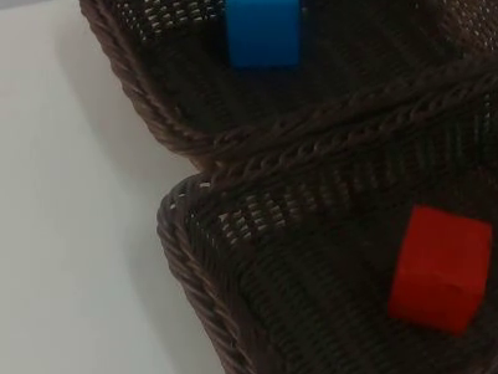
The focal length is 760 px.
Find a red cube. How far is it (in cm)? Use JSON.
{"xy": [441, 270], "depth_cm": 42.2}
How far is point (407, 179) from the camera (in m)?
0.508
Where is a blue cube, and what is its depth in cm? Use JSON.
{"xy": [262, 22], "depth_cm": 52.6}
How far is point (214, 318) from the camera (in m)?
0.393
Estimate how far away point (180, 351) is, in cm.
45.1
